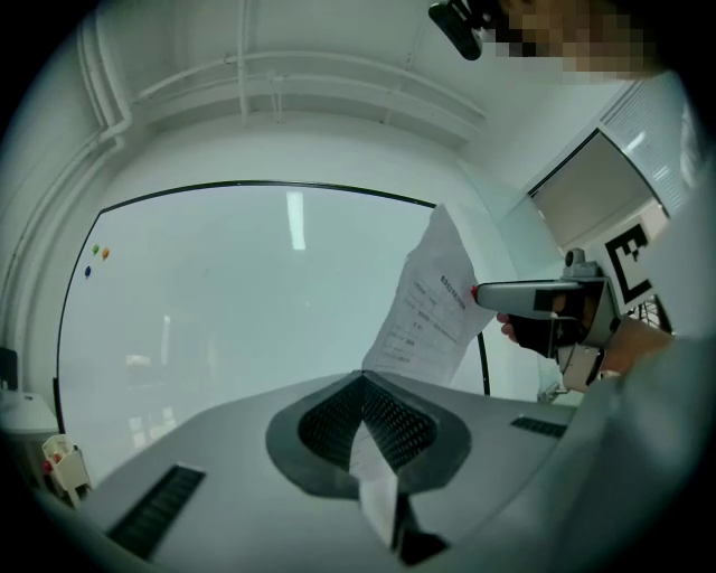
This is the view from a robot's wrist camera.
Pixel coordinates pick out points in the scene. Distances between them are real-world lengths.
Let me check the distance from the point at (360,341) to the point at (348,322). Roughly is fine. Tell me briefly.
4 cm or so.
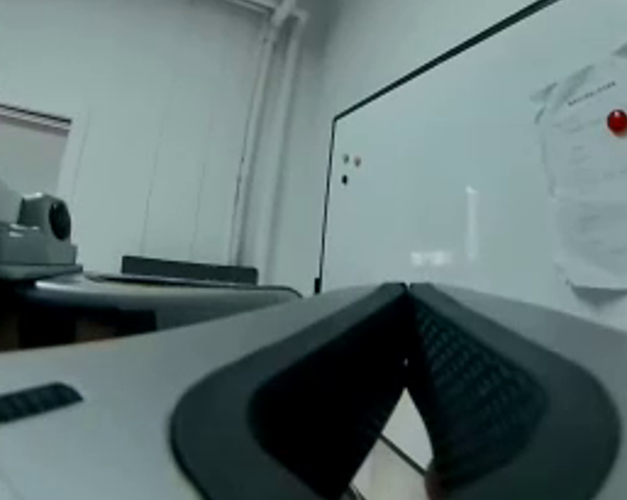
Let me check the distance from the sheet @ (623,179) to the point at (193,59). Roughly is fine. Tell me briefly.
217 cm or so.
